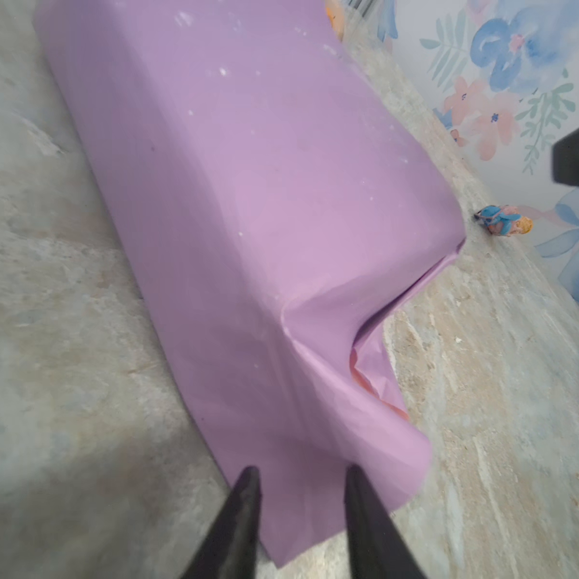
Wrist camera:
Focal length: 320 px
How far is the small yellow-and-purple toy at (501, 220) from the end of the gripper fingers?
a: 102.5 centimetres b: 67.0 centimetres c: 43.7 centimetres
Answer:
c
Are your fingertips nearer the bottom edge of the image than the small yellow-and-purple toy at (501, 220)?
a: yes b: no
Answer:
a
